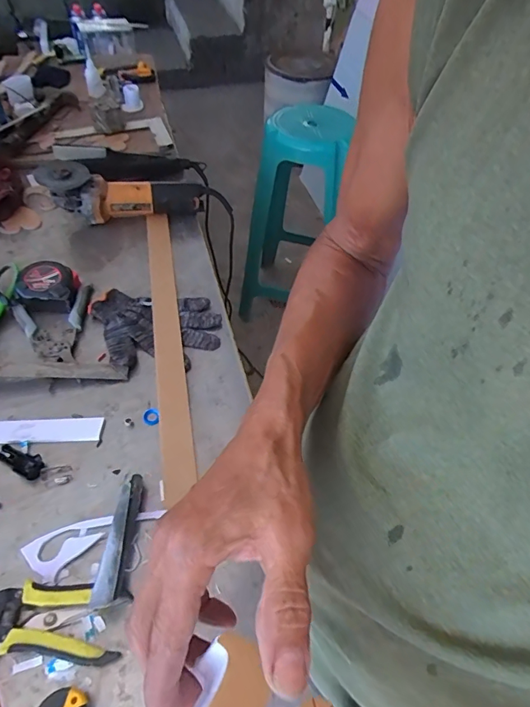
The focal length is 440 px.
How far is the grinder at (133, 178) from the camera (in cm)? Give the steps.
Opposite edges: (38, 183), (207, 179)
Actual span ≈ 31.8 cm
Span in the image = √((207 − 38)² + (183 − 179)²) = 169 px
Depth = focal length × actual span ÷ span in the image = 440 × 31.8 ÷ 169 = 82.8 cm
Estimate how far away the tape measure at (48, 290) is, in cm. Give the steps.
Opposite edges: (15, 286), (80, 286)
Actual span ≈ 10.0 cm
Span in the image = 80 − 15 = 65 px
Depth = focal length × actual span ÷ span in the image = 440 × 10.0 ÷ 65 = 67.7 cm
